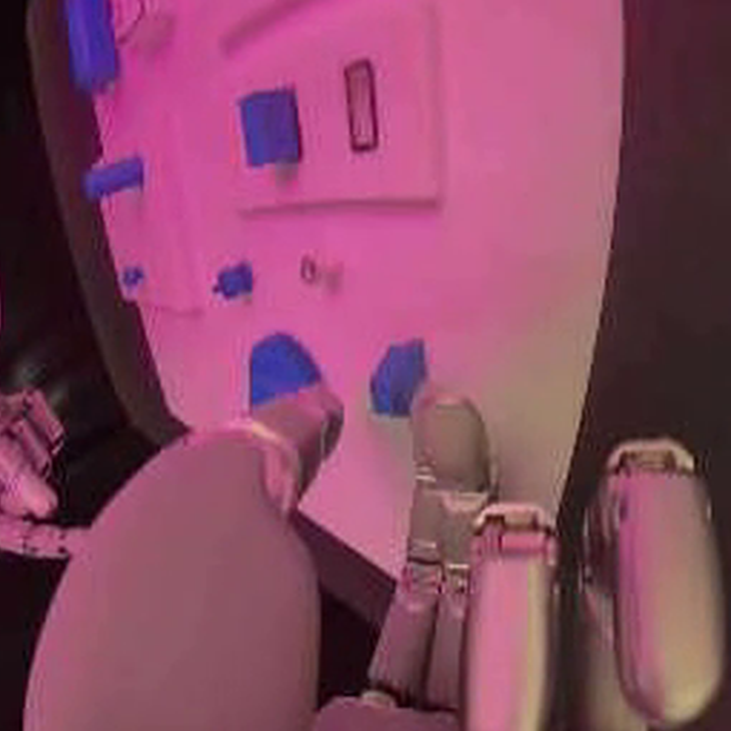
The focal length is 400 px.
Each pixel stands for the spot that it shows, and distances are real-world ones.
Input: Report the point-to-point distance between the point at column 617, row 351 and the point at column 626, row 153.
Output: ~4.5 centimeters.
Input: Could you work out the distance between the point at column 354, row 491 and the point at column 179, row 150?
Output: ~18.8 centimeters.
Input: Tell me how far into the scene the point at column 150, row 216 sits, measured from the camera.
Output: ~23.9 centimeters.
Input: How much farther from the camera is the point at column 514, row 448 than the point at column 617, row 351?
Output: ~3.3 centimeters.
